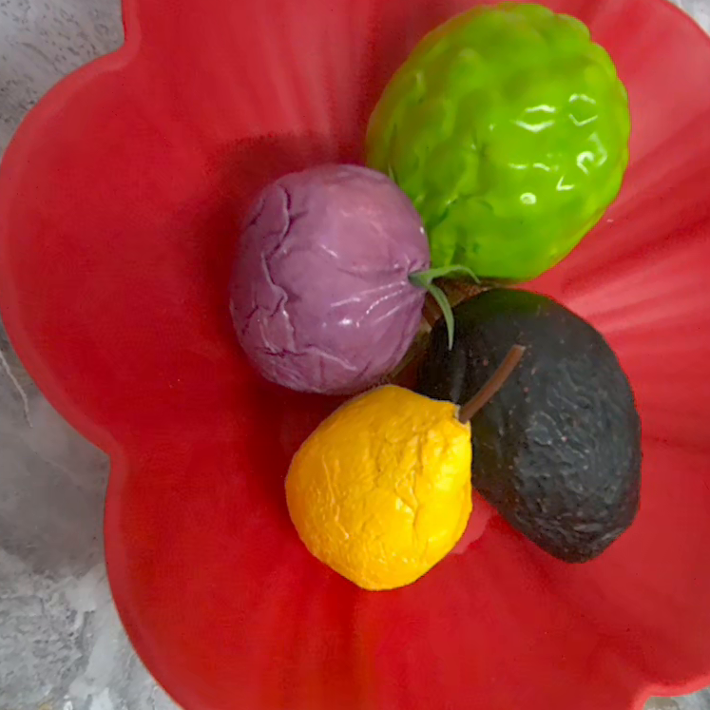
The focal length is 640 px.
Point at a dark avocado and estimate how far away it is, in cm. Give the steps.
Pixel: (560, 424)
Endpoints: (474, 297), (613, 541)
Apparent size = √((613 − 474)² + (541 − 297)²) = 281 px
Physical size ≈ 8.4 cm
Distance = focal length × physical size / apparent size = 640 × 8.4 / 281 = 19.1 cm
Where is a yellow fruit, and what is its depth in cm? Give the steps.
Pixel: (375, 484)
Endpoints: (310, 550), (464, 422)
Apparent size = √((464 − 310)² + (550 − 422)²) = 200 px
Physical size ≈ 5.3 cm
Distance = focal length × physical size / apparent size = 640 × 5.3 / 200 = 17.0 cm
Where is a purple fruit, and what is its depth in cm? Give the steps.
Pixel: (325, 297)
Endpoints: (235, 265), (426, 292)
Apparent size = √((426 − 235)² + (292 − 265)²) = 193 px
Physical size ≈ 5.0 cm
Distance = focal length × physical size / apparent size = 640 × 5.0 / 193 = 16.6 cm
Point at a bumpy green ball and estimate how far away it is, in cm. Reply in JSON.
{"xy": [496, 131], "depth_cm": 16.6}
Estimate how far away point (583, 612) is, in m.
0.216
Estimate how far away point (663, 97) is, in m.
0.228
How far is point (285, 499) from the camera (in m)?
0.197
